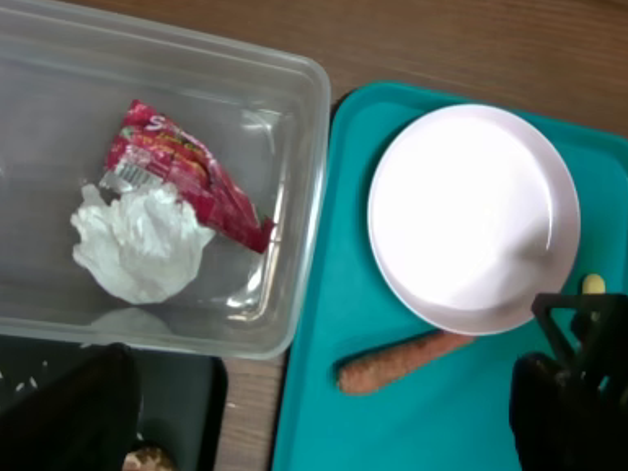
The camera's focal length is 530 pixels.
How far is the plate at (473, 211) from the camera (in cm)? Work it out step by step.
True span: about 18.8 cm
Edge pixels: (396, 295), (550, 142)
Apparent span = sqrt((550 - 396)^2 + (295 - 142)^2) = 217 px
Depth = focal length * true span / apparent span = 530 * 18.8 / 217 = 45.9 cm
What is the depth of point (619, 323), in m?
0.31
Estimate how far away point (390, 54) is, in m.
0.46
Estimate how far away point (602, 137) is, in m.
0.47
